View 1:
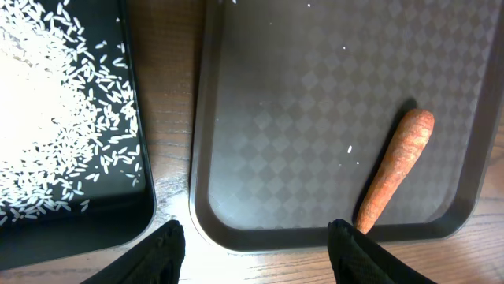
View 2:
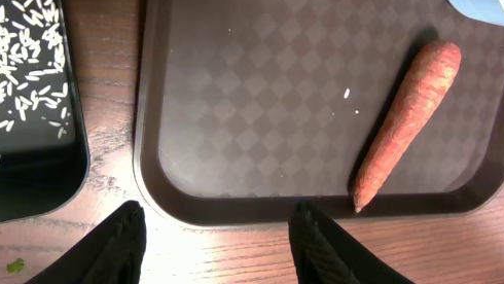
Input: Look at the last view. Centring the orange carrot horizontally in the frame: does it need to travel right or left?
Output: Left
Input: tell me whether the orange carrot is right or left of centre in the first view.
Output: Right
